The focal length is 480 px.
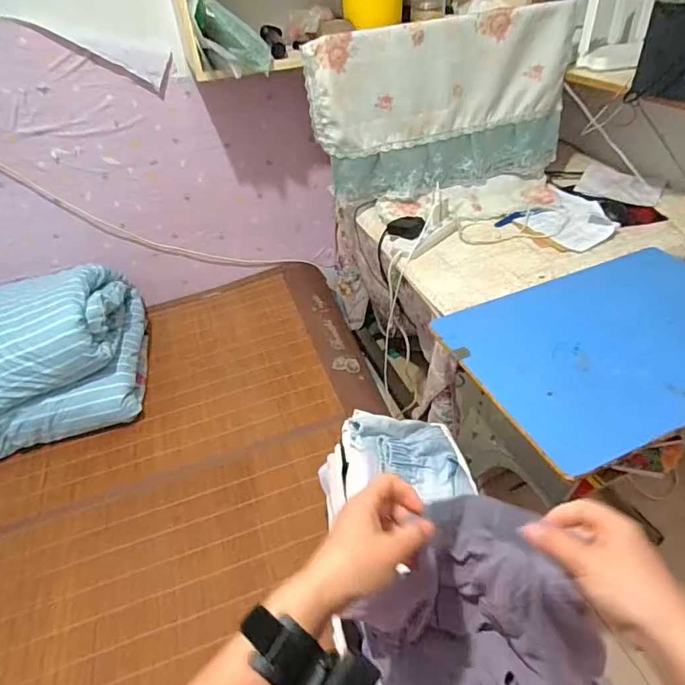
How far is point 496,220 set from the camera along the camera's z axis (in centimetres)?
132.7

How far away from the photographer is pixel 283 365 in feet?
4.807

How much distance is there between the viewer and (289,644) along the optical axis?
0.319 meters

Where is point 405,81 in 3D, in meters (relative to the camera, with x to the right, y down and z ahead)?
(0.161, -0.667, 1.213)

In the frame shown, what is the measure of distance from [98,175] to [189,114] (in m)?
0.330

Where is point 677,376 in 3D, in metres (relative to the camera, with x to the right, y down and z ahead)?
(0.569, 0.057, 0.826)

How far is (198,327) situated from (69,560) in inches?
30.71

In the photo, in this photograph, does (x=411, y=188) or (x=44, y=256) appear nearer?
(x=411, y=188)

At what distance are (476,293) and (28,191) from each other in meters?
1.319

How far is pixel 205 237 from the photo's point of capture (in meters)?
1.681

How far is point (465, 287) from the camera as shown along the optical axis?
110.2 centimetres

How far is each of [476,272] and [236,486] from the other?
0.765 meters

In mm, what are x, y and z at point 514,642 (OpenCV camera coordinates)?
(178, 310, 506)

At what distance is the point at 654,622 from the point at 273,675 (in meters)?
0.249

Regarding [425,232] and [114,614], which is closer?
[114,614]

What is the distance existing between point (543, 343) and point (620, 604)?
0.651 metres

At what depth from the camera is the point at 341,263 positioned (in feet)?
5.960

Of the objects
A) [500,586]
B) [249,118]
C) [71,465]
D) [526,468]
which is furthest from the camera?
[249,118]

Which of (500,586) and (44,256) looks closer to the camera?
(500,586)

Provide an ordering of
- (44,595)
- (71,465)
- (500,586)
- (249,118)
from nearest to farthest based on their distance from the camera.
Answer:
(500,586) → (44,595) → (71,465) → (249,118)

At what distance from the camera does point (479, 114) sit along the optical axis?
4.232 feet

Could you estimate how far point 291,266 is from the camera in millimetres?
1824

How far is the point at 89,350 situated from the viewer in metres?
1.171
